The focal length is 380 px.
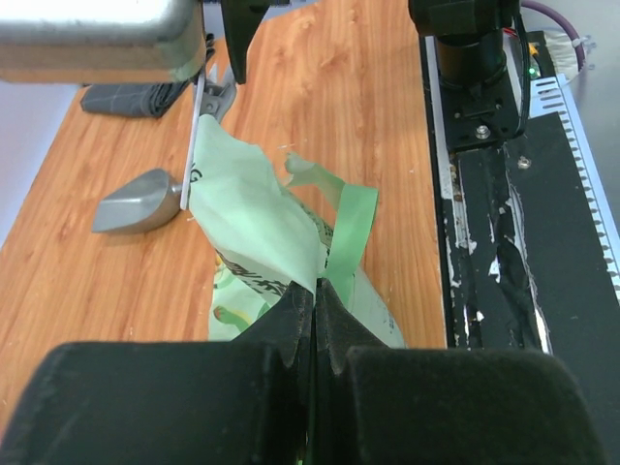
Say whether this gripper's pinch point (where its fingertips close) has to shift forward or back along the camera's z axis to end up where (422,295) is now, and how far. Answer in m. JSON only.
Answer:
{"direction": "forward", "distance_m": 0.182}

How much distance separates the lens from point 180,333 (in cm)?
41.4

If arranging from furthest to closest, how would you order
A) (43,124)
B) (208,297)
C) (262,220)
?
(43,124)
(208,297)
(262,220)

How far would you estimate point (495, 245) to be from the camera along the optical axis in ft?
1.070

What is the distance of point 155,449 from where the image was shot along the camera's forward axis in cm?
2.9

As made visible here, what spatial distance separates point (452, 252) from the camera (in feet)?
1.114

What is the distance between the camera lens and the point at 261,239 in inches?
5.52

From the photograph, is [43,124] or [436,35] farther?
[43,124]

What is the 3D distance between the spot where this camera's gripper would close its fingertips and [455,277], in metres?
0.218

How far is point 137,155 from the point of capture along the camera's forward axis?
60.1 cm

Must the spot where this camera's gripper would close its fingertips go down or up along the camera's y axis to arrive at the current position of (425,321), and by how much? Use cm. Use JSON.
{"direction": "down", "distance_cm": 5.4}

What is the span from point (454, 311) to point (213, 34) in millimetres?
617

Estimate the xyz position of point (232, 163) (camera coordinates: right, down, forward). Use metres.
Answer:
(-0.037, -0.032, 0.168)

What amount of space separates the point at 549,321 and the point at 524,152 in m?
0.158

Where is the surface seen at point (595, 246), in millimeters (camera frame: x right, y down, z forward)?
(220, 8, 294)

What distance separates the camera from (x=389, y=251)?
1.189 ft

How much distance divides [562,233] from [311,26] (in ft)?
1.538

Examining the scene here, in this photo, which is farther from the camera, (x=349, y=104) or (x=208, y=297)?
(x=349, y=104)

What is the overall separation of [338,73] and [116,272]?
0.397 m

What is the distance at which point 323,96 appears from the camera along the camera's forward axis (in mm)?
496

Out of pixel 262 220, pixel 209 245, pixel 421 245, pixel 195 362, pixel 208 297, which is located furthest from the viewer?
pixel 209 245

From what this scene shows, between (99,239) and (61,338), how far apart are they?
0.463ft

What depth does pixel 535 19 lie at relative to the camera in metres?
0.417

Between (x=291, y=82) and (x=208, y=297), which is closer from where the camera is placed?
(x=208, y=297)

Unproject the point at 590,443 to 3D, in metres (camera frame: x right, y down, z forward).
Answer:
(0.022, 0.017, 0.030)

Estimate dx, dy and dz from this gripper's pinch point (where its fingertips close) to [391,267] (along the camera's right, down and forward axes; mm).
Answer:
(72, 11, 205)

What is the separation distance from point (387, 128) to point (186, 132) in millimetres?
319
